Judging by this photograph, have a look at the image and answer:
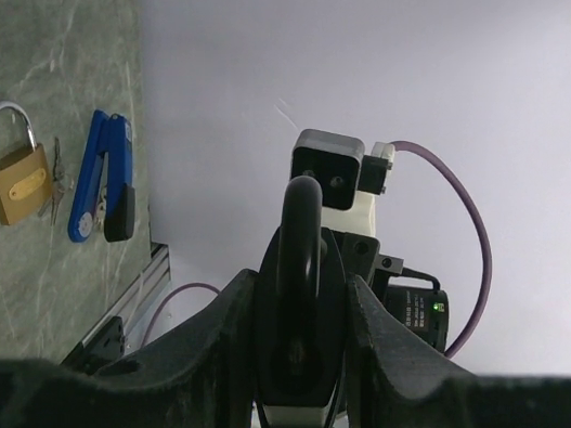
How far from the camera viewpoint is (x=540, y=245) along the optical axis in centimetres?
72.7

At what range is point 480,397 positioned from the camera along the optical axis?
3.6 centimetres

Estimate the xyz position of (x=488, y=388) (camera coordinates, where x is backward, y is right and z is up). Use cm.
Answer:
(-3.6, 1.6, -1.4)

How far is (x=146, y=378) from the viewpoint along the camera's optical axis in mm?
71

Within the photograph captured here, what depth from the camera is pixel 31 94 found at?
454 mm

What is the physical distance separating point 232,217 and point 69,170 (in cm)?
30.7

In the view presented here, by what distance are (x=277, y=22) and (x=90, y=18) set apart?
24.9 cm

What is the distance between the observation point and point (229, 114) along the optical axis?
72.6 centimetres

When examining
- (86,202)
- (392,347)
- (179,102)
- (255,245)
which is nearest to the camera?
(392,347)

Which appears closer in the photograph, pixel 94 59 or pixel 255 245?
pixel 94 59

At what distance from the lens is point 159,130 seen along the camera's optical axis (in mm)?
754

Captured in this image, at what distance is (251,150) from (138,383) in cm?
68.5

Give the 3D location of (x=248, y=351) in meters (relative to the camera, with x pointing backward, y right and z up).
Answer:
(-0.126, -0.010, -0.037)

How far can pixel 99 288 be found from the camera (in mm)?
619

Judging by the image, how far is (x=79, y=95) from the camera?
530 mm

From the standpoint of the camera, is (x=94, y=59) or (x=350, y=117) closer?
(x=94, y=59)

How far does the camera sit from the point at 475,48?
0.637 metres

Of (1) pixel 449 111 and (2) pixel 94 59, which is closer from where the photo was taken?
(2) pixel 94 59

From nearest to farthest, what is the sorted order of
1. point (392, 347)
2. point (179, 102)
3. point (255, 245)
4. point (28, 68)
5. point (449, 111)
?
point (392, 347)
point (28, 68)
point (449, 111)
point (179, 102)
point (255, 245)

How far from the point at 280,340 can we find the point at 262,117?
2.083ft

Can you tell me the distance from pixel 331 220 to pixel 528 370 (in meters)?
0.730

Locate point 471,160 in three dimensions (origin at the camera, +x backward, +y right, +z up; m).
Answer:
(-0.694, 0.285, 0.081)

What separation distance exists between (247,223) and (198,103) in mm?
207
